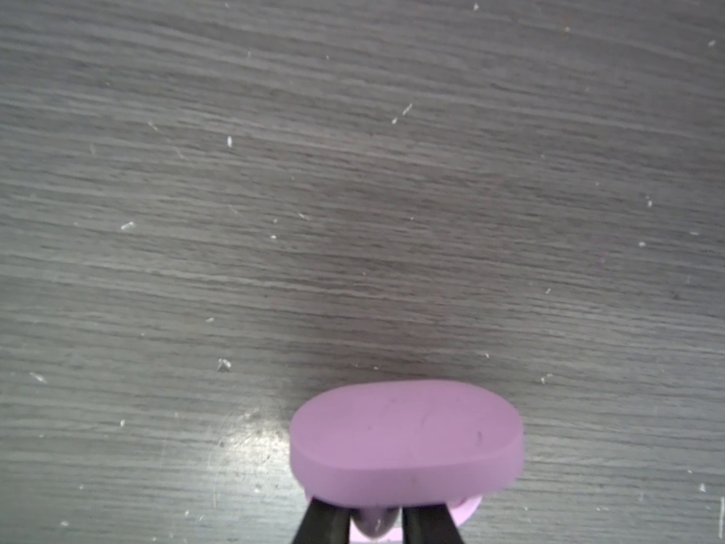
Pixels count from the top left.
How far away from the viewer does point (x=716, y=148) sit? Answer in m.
0.112 m or so.
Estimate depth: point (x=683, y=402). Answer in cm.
It's 11.9 cm away.
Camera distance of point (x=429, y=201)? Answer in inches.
Roughly 4.4 in.
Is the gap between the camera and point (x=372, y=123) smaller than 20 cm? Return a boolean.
True
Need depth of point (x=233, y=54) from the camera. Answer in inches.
It's 4.3 in away.
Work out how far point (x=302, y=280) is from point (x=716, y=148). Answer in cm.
Around 15.9 cm, point to point.
